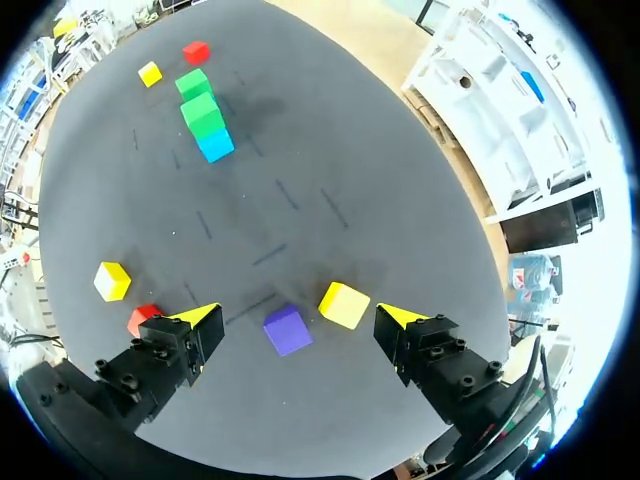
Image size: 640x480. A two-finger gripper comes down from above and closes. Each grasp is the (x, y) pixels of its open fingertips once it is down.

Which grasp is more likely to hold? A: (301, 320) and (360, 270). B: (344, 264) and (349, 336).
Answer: B

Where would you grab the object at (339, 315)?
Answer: [[313, 319], [364, 285]]

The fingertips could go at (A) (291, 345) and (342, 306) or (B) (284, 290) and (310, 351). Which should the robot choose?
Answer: B

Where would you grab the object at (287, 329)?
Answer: [[261, 332], [312, 318]]

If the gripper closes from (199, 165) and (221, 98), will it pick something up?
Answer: Yes

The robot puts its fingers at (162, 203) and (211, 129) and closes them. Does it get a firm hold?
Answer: No

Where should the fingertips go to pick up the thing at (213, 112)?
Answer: [[185, 141], [233, 116]]

